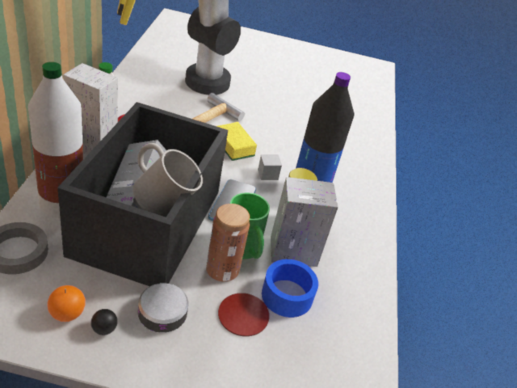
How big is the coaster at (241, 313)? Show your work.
Real size ≈ 9.1 cm
Opposite edges: (219, 306), (267, 322)
Size in pixels = √((267 − 219)² + (322 − 306)²) = 51 px
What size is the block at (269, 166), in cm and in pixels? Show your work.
Real size ≈ 5.7 cm
Opposite edges: (269, 154), (269, 179)
Size in pixels = 179 − 154 = 25 px
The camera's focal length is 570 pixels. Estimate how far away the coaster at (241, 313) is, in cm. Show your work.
Distance = focal length × real size ÷ size in pixels = 570 × 9.1 ÷ 51 = 101.7 cm
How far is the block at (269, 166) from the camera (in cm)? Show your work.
Distance = focal length × real size ÷ size in pixels = 570 × 5.7 ÷ 25 = 130.0 cm
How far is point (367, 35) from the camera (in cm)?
387.7
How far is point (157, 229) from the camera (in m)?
0.936
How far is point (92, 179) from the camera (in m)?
1.038
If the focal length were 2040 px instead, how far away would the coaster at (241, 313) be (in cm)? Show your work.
Distance = focal length × real size ÷ size in pixels = 2040 × 9.1 ÷ 51 = 364.0 cm
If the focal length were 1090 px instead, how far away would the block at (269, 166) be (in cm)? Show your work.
Distance = focal length × real size ÷ size in pixels = 1090 × 5.7 ÷ 25 = 248.5 cm
